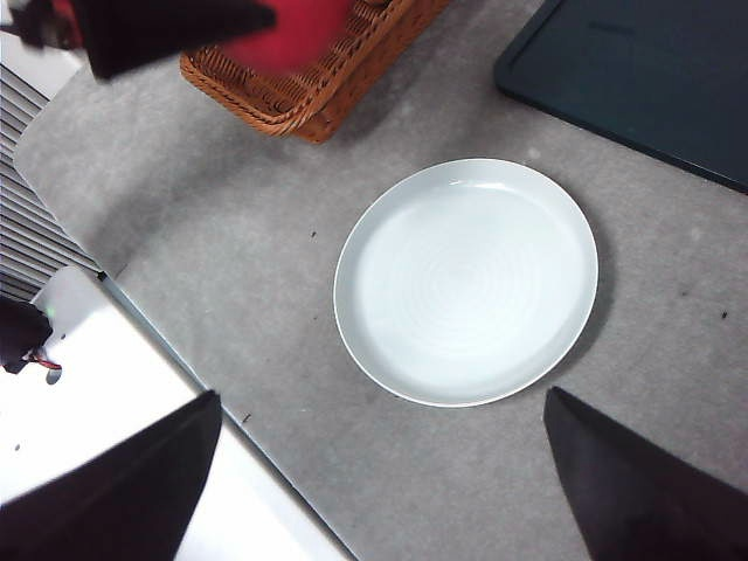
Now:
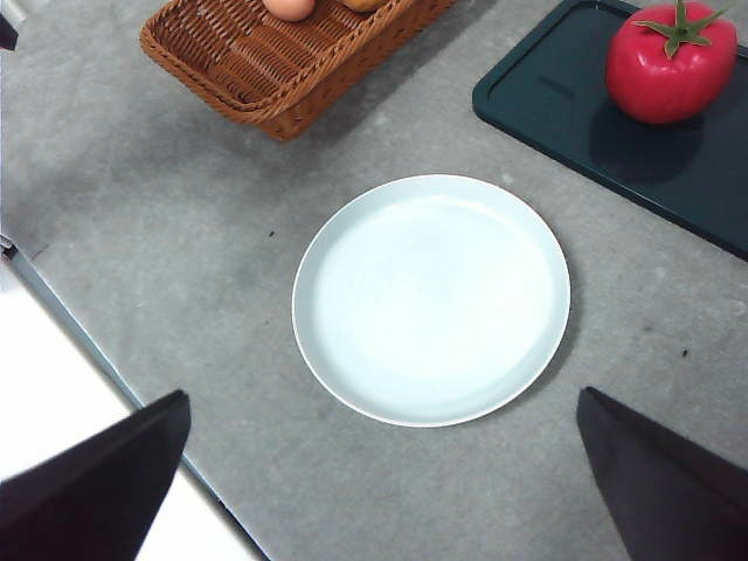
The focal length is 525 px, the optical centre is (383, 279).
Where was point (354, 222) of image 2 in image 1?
[386, 215]
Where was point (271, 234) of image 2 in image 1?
[313, 234]
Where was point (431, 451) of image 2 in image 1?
[472, 428]
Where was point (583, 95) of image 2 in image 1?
[608, 55]
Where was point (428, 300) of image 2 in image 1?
[461, 284]
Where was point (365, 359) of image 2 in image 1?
[405, 345]
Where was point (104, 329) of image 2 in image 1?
[180, 334]
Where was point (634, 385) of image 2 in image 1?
[671, 352]
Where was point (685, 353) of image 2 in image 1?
[724, 315]
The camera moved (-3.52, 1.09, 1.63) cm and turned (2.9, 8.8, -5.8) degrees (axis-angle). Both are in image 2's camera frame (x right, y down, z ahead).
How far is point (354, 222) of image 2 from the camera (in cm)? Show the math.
Same point in image 1: (386, 215)
Lens distortion: small
With the camera's turn undone = (386, 215) rotated by (-2.9, -8.8, 5.8) degrees = (310, 238)
Parallax in x = 310 - 354 = -44 px
Pixels from centre = 310 - 383 = -73 px
Depth = (focal length * move right - pixels from centre * move ahead) / parallax = (525 * (-3.52) - (-73) * 1.63) / (-44) = (-1848 - (-118.99)) / (-44) = -1729.01 / (-44) = 39.3 cm
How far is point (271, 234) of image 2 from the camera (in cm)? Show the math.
Same point in image 1: (313, 234)
Lens distortion: small
With the camera's turn undone = (313, 234) rotated by (-2.9, -8.8, 5.8) degrees = (233, 248)
Parallax in x = 233 - 271 = -38 px
Pixels from centre = 233 - 383 = -150 px
Depth = (focal length * move right - pixels from centre * move ahead) / parallax = (525 * (-3.52) - (-150) * 1.63) / (-38) = (-1848 - (-244.5)) / (-38) = -1603.5 / (-38) = 42.2 cm
